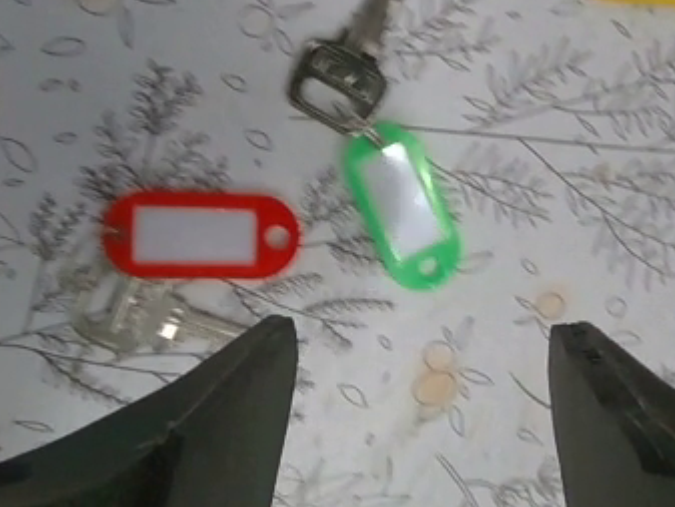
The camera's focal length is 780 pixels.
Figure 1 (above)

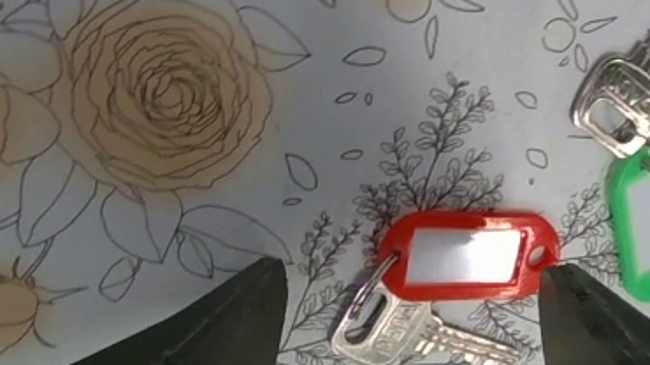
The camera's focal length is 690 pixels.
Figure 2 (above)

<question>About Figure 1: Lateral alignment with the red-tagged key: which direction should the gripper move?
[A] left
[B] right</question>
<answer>A</answer>
